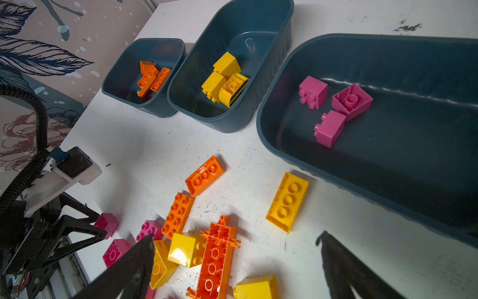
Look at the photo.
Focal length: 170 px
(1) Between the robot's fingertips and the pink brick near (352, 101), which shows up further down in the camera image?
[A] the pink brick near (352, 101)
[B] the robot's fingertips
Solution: [B] the robot's fingertips
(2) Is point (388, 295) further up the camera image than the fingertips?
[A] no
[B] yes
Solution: [A] no
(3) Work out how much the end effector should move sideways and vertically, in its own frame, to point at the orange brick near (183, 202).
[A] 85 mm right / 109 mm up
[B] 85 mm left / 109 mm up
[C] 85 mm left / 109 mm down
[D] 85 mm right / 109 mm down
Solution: [C] 85 mm left / 109 mm down
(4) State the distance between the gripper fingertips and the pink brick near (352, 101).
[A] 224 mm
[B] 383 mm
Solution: [A] 224 mm
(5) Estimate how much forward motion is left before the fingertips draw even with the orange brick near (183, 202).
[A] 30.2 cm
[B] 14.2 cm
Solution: [B] 14.2 cm
